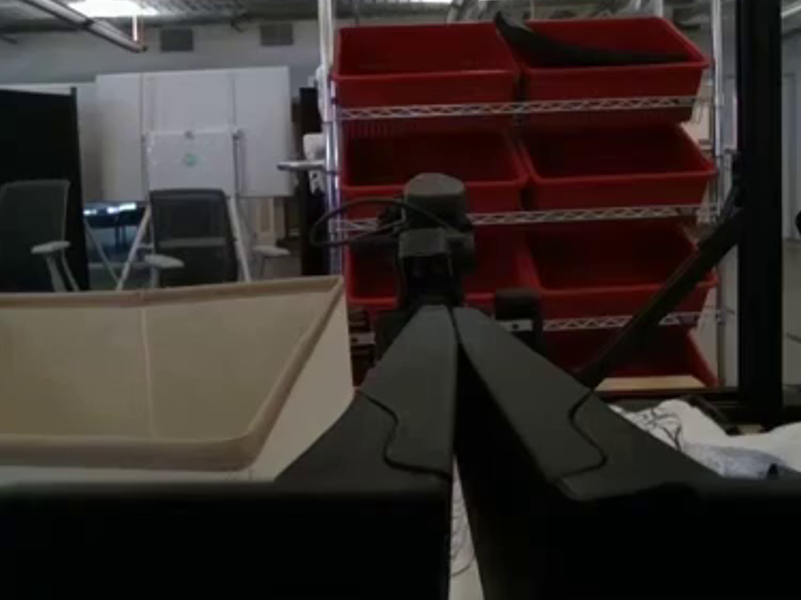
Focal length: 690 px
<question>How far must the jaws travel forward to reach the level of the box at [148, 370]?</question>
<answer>The box at [148, 370]: 12.7 in.</answer>
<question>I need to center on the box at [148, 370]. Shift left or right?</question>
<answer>Looks like left.</answer>
